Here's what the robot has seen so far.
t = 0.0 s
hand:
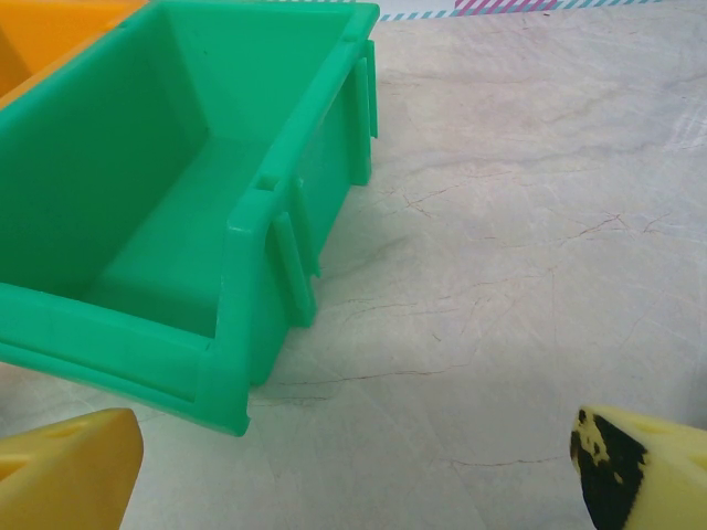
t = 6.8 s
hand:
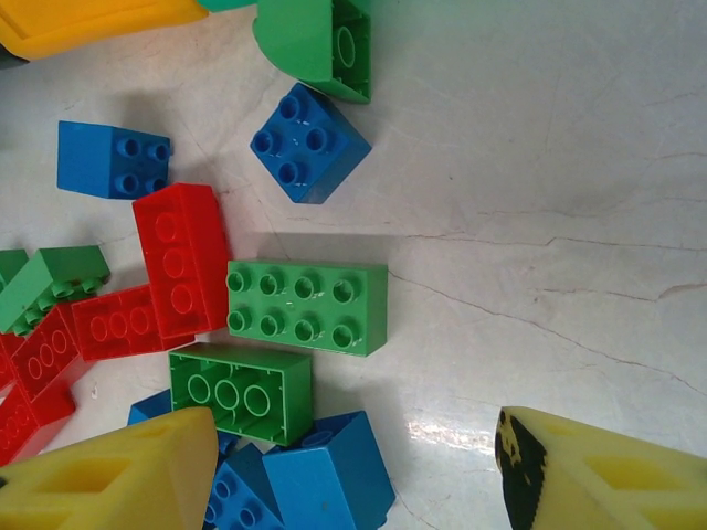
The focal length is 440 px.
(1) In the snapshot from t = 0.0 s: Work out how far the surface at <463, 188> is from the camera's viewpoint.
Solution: Roughly 227 mm.
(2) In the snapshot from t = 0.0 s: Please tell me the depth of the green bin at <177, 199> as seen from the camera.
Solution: Looks like 238 mm.
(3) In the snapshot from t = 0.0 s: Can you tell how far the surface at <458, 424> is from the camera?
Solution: About 153 mm.
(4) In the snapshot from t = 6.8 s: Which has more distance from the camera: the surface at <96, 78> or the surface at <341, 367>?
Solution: It's the surface at <96, 78>.
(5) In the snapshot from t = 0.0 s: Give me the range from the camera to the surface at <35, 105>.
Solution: About 163 mm from the camera.
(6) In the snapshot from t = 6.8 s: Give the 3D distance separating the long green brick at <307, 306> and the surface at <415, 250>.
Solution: approx 46 mm
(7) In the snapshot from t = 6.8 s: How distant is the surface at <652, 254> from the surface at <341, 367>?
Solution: About 117 mm, straight-line.
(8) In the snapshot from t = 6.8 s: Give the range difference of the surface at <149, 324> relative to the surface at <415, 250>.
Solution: Looks like 38 mm.
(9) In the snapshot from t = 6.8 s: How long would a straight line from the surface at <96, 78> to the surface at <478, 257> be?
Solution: Roughly 222 mm.
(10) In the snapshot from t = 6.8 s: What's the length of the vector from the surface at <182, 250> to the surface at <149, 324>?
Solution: About 42 mm apart.
